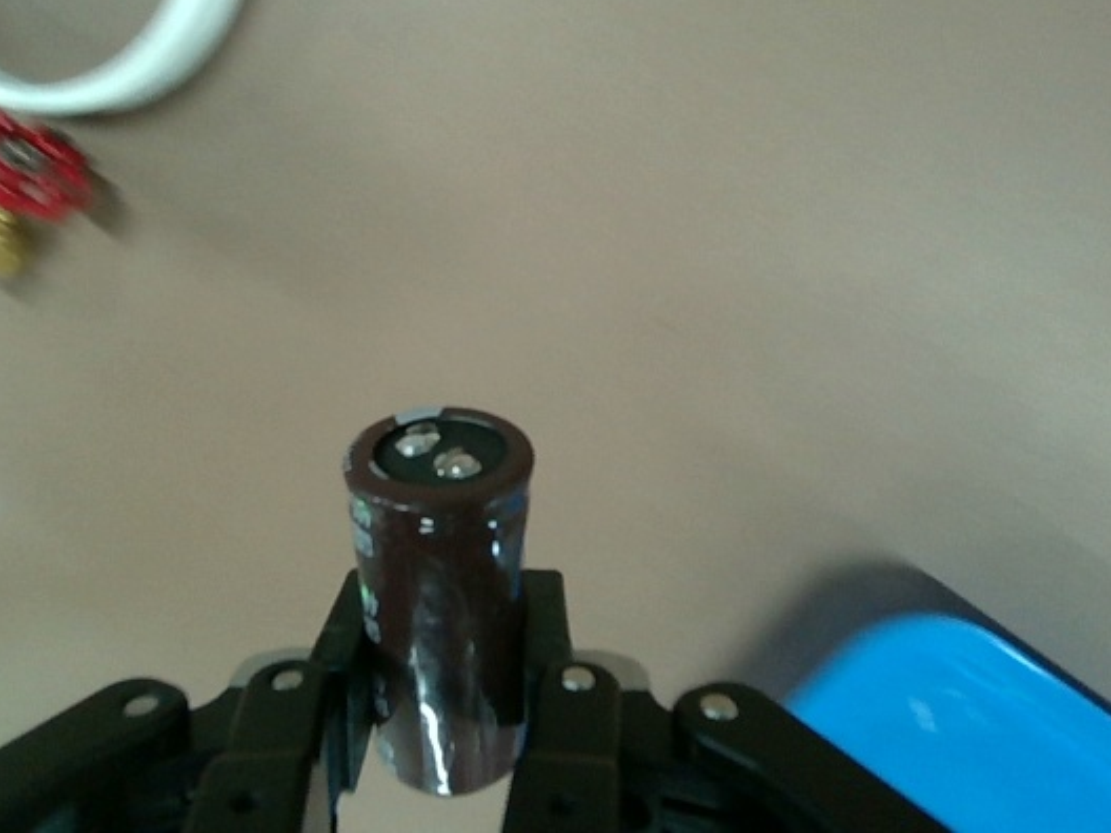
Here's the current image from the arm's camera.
<question>Is the red-handled brass valve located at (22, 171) lost if only the right half of the frame is kept?
1) yes
2) no</question>
<answer>1</answer>
<question>If rows were numbered upward starting from the bottom edge, which of the dark brown cylindrical capacitor or the red-handled brass valve would be in a higher-numbered row?
1) the dark brown cylindrical capacitor
2) the red-handled brass valve</question>
<answer>2</answer>
<question>Towing the dark brown cylindrical capacitor and the red-handled brass valve away from the lens together, is the dark brown cylindrical capacitor the trailing one?
1) yes
2) no</question>
<answer>1</answer>
<question>With only leftward moves allowed in the camera's view, which of the red-handled brass valve or the dark brown cylindrical capacitor should be moved to close the gap between them?
1) the dark brown cylindrical capacitor
2) the red-handled brass valve</question>
<answer>1</answer>
